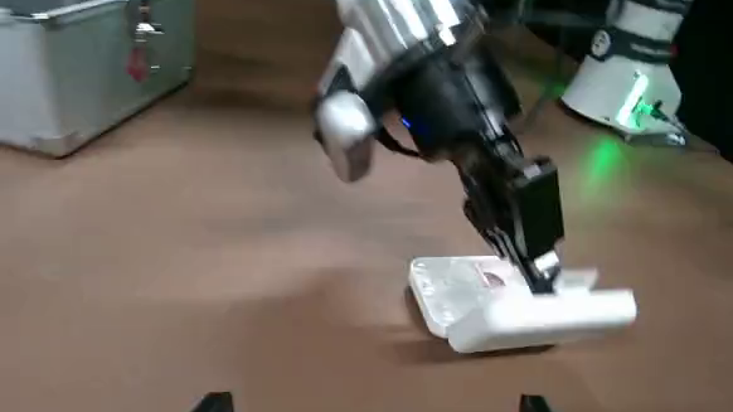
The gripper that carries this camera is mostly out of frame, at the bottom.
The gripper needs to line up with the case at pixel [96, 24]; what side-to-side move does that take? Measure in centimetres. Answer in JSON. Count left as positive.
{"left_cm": 26}

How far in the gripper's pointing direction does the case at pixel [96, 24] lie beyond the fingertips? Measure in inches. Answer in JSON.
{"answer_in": 11}

